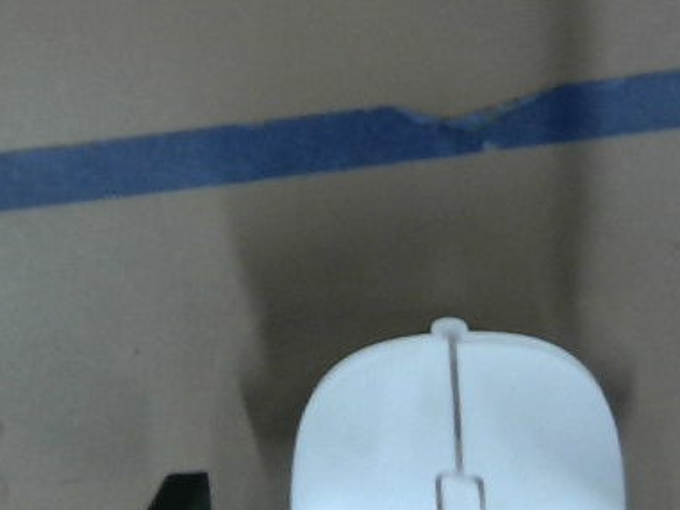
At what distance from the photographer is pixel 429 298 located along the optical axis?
0.145 meters

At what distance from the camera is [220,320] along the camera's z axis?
0.486 ft

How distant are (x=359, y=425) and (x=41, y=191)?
6.4 centimetres

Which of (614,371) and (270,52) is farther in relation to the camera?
(614,371)

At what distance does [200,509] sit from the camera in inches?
5.62

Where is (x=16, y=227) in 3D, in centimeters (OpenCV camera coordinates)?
(-5.3, -0.5, 14.1)

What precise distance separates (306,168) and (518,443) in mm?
56

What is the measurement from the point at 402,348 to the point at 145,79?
0.059 metres

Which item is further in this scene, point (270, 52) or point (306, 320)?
point (306, 320)

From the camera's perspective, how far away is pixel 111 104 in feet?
0.431

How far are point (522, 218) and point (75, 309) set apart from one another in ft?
0.257

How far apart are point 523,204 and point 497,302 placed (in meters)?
0.019

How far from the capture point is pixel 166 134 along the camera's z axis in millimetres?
133

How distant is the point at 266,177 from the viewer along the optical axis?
0.136m

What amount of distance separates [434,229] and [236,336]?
0.040 m

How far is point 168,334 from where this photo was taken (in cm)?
15.0

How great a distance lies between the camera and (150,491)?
0.165 metres

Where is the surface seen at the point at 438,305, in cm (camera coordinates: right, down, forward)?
(1.7, 0.9, 14.5)

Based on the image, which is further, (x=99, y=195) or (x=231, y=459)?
(x=231, y=459)

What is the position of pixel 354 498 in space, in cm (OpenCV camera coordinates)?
(0.3, 4.0, 13.9)

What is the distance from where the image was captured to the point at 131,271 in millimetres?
144
